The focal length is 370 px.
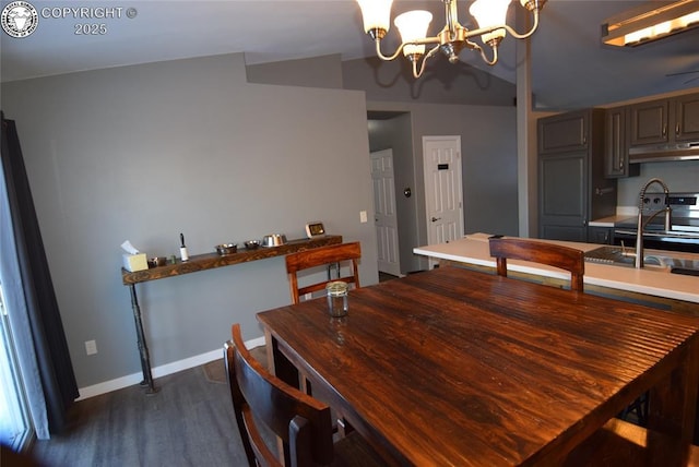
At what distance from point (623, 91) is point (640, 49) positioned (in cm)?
128

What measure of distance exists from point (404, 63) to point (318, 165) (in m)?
2.20

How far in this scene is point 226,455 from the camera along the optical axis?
6.89ft

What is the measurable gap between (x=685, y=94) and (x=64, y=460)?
5.46 metres

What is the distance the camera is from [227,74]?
3.23m

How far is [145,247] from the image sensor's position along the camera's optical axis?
2.98m

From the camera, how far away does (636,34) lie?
2.88 m

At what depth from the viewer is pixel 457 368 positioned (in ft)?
3.41

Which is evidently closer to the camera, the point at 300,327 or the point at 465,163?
the point at 300,327

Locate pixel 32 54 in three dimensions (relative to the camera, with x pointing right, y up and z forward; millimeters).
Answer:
(-1870, 1059, 2186)

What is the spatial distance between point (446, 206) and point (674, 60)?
9.96 ft

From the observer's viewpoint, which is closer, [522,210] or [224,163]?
[224,163]

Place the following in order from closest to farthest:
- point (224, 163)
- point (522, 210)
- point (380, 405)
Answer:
point (380, 405) → point (224, 163) → point (522, 210)

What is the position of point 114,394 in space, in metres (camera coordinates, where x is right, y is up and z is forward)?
(-1.82, -1.24, 2.86)

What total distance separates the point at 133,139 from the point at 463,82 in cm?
449

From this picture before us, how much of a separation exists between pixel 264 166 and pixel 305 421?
300cm

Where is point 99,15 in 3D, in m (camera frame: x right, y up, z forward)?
(-1.36, 1.18, 2.02)

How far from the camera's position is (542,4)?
1626mm

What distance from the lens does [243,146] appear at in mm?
3342

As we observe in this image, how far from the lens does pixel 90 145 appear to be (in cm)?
276

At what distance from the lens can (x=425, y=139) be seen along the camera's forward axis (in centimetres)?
512

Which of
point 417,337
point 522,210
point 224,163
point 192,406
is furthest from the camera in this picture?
point 522,210

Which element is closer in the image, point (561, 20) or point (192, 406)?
point (192, 406)
